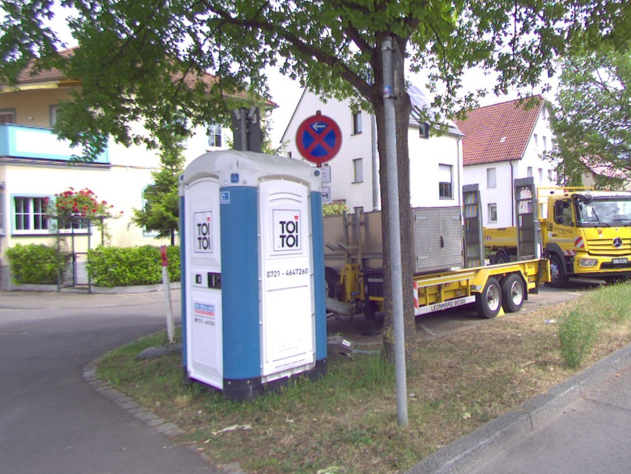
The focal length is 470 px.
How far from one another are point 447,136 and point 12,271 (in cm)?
2459

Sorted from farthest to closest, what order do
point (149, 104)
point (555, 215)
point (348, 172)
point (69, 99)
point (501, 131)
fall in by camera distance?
point (501, 131) > point (348, 172) > point (555, 215) > point (149, 104) > point (69, 99)

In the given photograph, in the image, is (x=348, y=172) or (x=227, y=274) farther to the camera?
(x=348, y=172)

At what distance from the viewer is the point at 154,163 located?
18428 millimetres

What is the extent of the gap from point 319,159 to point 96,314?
7.50m

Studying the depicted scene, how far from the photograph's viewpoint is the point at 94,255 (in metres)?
14.9

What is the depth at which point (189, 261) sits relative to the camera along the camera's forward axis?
4936mm

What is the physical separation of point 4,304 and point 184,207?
11.2 metres

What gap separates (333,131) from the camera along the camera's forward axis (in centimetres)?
579

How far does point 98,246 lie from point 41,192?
3.16m

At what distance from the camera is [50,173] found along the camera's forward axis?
16401mm

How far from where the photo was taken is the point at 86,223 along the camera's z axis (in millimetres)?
14930

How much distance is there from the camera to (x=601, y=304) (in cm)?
865

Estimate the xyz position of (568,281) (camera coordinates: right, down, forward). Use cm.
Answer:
(735, 124, 1306)

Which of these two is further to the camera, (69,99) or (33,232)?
(33,232)

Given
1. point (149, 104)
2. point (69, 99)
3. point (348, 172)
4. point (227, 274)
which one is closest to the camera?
point (227, 274)

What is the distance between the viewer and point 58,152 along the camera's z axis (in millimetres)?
16505

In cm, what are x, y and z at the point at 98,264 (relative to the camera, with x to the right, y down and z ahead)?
(-651, 77, 1491)

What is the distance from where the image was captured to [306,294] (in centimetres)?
721

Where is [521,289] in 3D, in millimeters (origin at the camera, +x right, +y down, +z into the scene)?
(4308, 1056, 9470)

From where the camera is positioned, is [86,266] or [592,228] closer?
[592,228]

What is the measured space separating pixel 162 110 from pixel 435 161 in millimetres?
23748

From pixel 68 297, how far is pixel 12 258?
10.1ft
